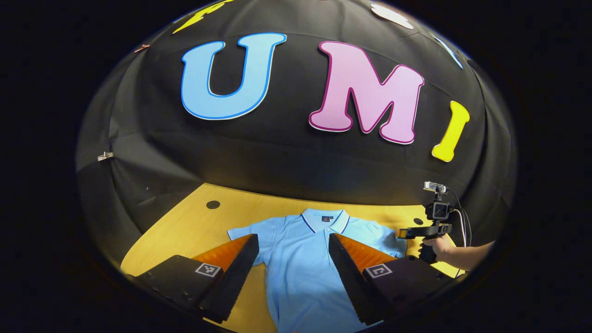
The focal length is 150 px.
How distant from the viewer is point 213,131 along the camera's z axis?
14.82 inches

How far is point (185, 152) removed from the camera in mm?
425

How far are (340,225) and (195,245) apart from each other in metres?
0.442

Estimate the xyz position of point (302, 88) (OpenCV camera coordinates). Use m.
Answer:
(0.007, -0.223, 0.313)

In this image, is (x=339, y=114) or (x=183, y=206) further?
(x=183, y=206)

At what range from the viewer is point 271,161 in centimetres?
44.7

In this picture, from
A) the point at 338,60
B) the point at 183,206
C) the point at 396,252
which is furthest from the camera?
the point at 183,206

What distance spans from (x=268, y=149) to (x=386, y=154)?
359 mm

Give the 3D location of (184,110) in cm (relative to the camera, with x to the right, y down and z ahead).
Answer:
(-35.4, -20.7, 32.2)

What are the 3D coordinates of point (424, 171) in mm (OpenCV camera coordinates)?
(509, 9, 445)

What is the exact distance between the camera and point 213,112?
13.05 inches

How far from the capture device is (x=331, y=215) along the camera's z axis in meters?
0.481

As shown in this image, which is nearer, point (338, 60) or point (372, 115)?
point (338, 60)

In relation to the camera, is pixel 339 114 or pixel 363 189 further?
pixel 363 189

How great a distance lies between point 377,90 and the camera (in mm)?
305

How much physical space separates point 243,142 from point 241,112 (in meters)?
0.102

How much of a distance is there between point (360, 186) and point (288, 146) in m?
0.293

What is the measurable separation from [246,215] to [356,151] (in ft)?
1.327

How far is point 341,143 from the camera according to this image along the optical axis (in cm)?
39.2

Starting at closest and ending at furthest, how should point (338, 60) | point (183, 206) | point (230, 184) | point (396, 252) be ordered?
point (338, 60), point (396, 252), point (183, 206), point (230, 184)

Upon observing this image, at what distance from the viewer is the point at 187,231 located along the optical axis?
31.3 centimetres

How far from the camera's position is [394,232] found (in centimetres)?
39.6

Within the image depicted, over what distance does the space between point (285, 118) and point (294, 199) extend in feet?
1.131
